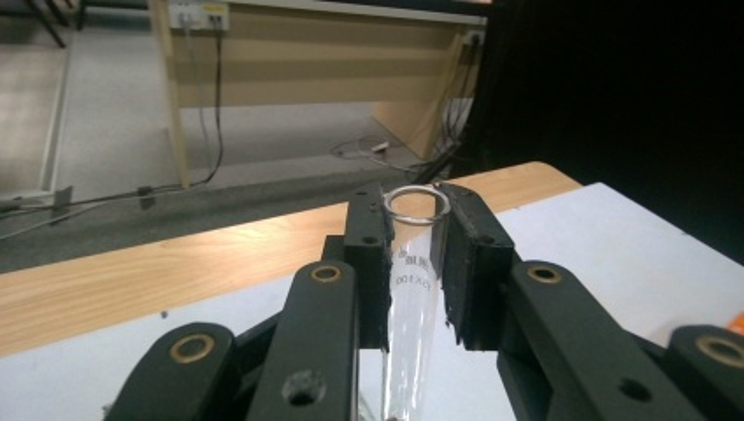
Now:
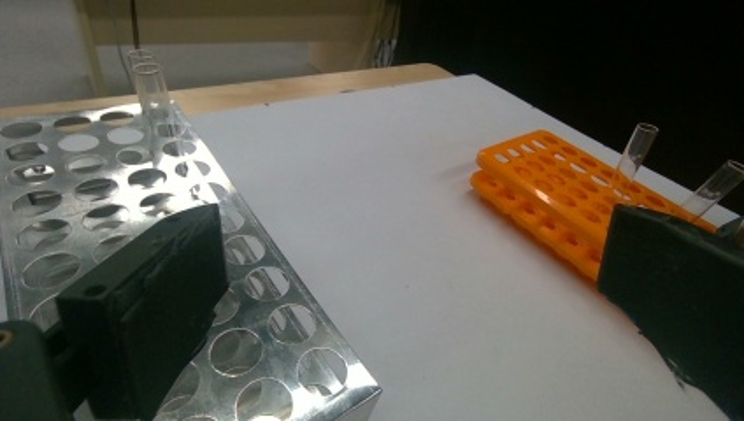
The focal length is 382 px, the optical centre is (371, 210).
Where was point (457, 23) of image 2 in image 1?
[539, 91]
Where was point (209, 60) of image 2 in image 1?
[278, 113]
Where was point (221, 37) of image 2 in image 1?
[296, 99]
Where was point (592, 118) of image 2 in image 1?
[708, 207]
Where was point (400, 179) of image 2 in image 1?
hidden
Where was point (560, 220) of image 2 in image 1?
out of view
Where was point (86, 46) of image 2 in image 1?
[172, 109]
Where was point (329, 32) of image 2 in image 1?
[399, 92]
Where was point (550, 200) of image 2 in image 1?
out of view
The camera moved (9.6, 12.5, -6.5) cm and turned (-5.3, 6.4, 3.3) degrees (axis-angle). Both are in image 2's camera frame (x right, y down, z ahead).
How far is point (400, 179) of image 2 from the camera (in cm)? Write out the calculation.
In image 1: hidden, so can't triangulate
Estimated depth ~ 38.0 cm
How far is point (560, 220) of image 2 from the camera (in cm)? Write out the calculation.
In image 1: out of view, so can't triangulate
Estimated depth ~ 30.9 cm
